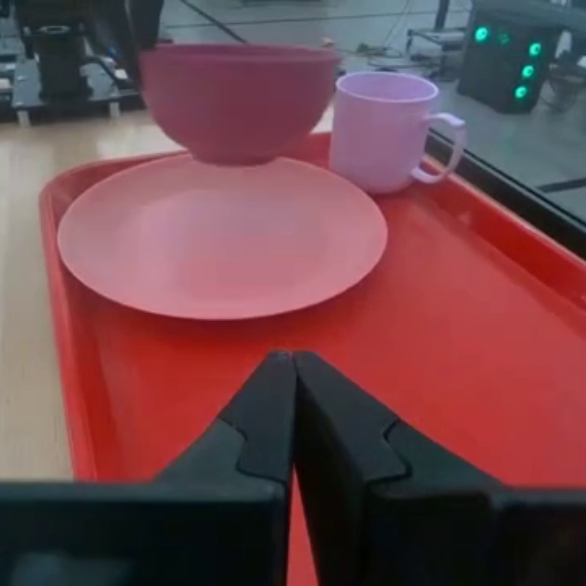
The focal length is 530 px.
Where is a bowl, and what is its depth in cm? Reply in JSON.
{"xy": [236, 96], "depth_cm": 33.2}
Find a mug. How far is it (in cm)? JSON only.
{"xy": [378, 103], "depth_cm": 43.3}
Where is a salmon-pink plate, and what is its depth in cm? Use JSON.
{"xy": [201, 241], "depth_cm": 41.9}
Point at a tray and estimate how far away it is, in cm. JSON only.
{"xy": [523, 358], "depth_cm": 32.3}
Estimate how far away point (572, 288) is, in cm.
36.7
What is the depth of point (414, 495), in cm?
5.4
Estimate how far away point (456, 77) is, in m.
4.22
